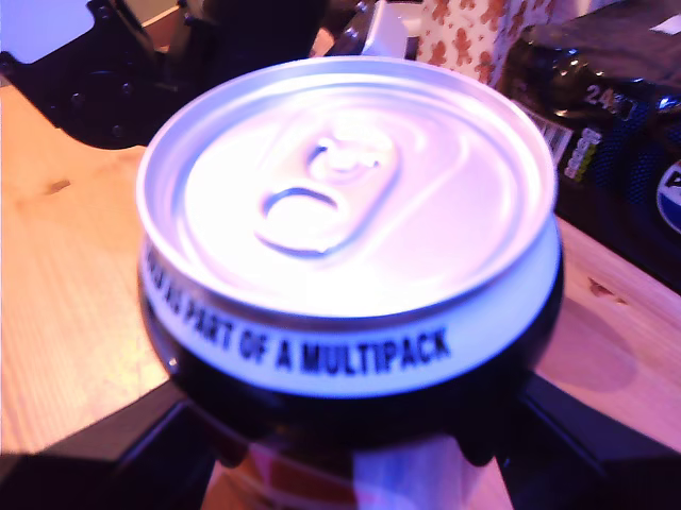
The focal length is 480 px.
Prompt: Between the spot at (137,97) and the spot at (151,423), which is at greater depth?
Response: the spot at (137,97)

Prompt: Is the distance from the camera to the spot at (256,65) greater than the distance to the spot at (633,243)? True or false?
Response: false

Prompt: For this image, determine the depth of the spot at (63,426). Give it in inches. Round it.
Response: 11 inches

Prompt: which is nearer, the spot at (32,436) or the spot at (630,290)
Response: the spot at (32,436)

